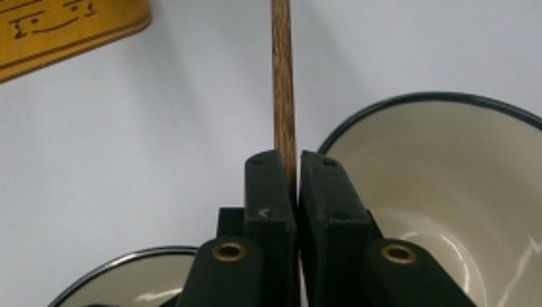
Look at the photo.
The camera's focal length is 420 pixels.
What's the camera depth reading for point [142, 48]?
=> 29.2cm
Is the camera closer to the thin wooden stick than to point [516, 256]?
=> yep
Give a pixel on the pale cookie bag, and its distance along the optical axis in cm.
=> I can't answer that: there isn't a pale cookie bag in the photo.
